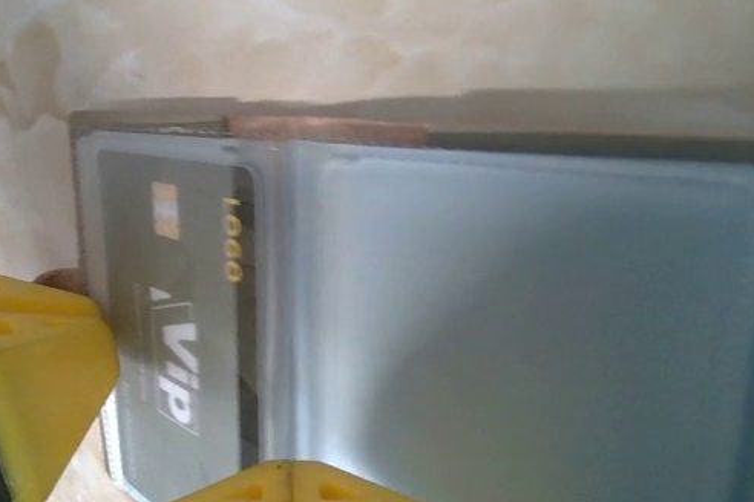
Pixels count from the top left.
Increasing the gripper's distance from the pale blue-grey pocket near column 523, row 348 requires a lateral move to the left.
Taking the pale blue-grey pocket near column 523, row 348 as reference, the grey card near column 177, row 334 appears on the left side in the photo.
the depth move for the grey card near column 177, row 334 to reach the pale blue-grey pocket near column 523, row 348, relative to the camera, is closer
